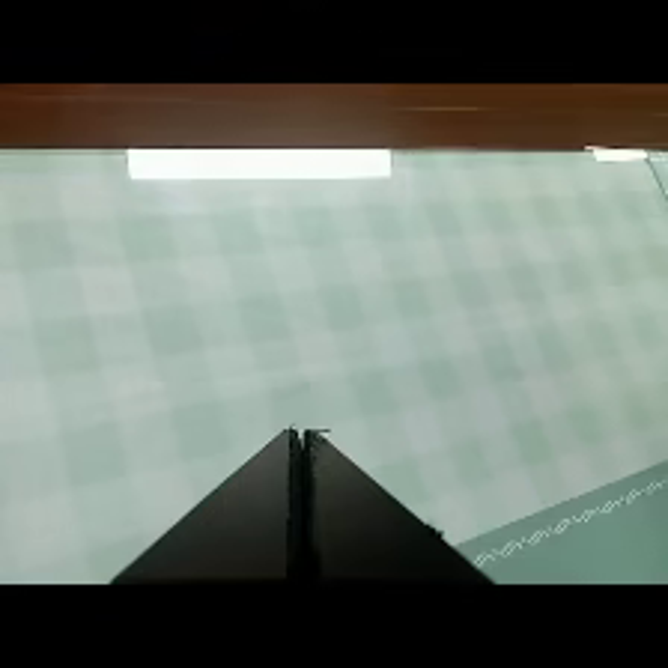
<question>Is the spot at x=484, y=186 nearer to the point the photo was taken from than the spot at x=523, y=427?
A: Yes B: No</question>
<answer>B</answer>
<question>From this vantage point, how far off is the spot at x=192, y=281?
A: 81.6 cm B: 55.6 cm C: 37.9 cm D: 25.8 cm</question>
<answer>B</answer>
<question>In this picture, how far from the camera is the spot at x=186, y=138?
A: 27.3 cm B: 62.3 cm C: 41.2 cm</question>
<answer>B</answer>
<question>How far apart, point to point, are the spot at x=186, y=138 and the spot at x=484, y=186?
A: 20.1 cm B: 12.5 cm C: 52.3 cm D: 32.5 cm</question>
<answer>D</answer>
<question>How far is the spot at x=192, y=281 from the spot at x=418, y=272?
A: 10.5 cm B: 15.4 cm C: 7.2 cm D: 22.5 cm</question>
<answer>D</answer>
